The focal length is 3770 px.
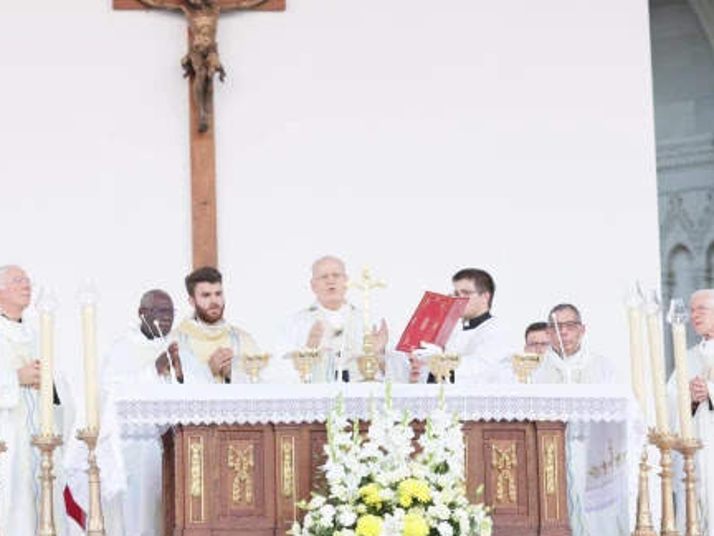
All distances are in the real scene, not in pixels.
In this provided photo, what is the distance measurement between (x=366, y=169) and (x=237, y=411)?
28.0 feet

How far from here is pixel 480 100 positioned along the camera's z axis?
78.0 feet

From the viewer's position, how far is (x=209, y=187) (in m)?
23.2

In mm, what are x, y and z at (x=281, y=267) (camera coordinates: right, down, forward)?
(-465, -5, 23285)

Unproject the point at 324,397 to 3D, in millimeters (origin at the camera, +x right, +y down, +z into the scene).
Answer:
(-130, 522, 15146)

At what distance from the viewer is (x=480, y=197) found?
23.5m

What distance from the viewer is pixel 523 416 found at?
605 inches

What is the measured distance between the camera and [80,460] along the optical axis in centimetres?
1881

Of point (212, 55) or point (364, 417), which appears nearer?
point (364, 417)

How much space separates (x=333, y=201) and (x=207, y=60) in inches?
47.3

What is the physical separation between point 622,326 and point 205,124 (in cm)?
286

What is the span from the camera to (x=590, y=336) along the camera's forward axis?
76.2 feet

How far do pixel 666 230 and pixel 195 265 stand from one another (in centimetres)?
753

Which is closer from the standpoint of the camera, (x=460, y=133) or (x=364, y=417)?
(x=364, y=417)

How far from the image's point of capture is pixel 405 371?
57.7ft

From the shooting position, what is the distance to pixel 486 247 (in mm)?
23434

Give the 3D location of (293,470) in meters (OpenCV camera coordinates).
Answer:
(-0.26, 0.82, 15.26)

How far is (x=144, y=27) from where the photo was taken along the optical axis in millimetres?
23608

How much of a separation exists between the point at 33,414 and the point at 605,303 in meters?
6.02

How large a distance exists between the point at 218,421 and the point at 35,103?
8480 millimetres

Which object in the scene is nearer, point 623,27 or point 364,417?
point 364,417
